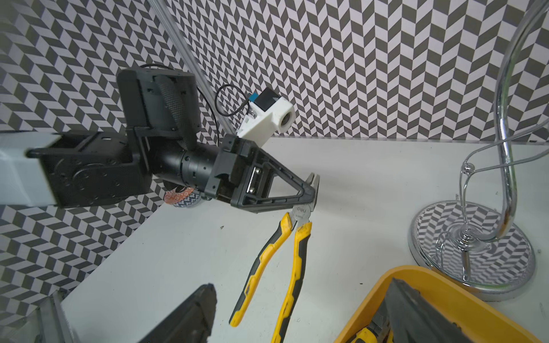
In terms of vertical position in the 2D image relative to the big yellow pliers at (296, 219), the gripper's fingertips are further down.
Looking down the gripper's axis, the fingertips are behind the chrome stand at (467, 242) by 14.9 cm.
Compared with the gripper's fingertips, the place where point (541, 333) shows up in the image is lower.
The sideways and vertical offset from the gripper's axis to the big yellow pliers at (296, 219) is 0.7 cm to the right and 4.1 cm down.
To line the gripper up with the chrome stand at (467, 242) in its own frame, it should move 25.7 cm to the right and 11.1 cm down.
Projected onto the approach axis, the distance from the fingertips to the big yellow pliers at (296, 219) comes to 10.4 cm.
